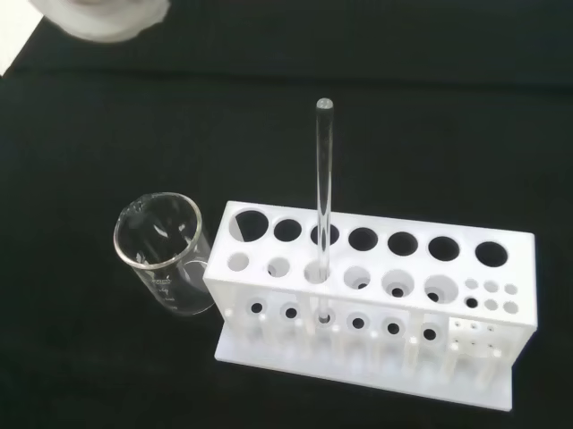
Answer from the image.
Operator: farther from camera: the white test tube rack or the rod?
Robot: the white test tube rack
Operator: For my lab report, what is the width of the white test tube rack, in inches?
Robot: 5 inches
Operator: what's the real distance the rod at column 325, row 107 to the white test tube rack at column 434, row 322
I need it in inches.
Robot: 10 inches
